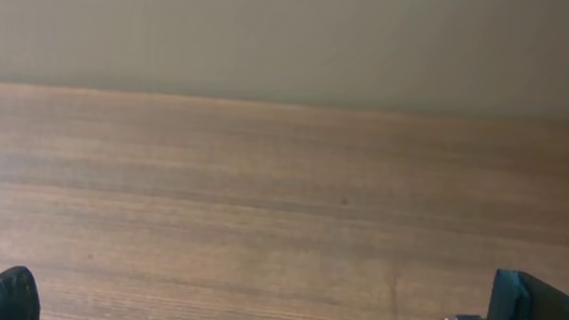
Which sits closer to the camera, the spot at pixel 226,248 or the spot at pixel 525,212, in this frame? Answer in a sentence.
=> In the depth comparison of the spot at pixel 226,248 and the spot at pixel 525,212, the closer one is the spot at pixel 226,248.
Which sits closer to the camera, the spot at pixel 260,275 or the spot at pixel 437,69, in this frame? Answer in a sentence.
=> In the depth comparison of the spot at pixel 260,275 and the spot at pixel 437,69, the closer one is the spot at pixel 260,275.
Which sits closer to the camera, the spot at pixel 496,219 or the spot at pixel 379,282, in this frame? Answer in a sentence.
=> In the depth comparison of the spot at pixel 496,219 and the spot at pixel 379,282, the closer one is the spot at pixel 379,282.
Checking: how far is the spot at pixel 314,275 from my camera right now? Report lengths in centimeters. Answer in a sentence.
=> The camera depth at the spot at pixel 314,275 is 36.4 cm.
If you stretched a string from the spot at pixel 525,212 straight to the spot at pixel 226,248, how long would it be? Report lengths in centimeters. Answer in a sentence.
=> The spot at pixel 525,212 and the spot at pixel 226,248 sit about 27.6 cm from each other.
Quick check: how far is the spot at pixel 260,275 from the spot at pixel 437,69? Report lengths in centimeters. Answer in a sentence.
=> The estimated distance from the spot at pixel 437,69 to the spot at pixel 260,275 is 38.2 cm.
